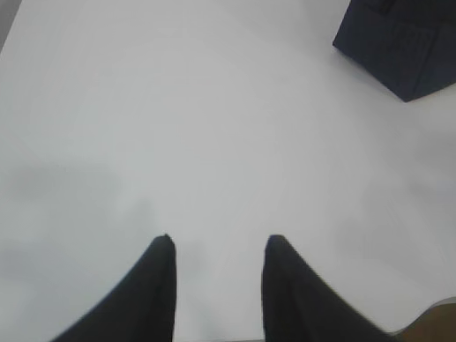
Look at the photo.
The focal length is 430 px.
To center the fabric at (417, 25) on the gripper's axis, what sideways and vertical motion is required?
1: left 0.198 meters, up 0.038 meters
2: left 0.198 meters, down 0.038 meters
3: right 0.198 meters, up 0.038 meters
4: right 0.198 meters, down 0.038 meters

3

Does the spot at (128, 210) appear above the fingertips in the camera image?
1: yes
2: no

1

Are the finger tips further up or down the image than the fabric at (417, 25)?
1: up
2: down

2

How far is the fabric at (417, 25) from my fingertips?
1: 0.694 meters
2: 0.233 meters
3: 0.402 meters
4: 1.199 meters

3

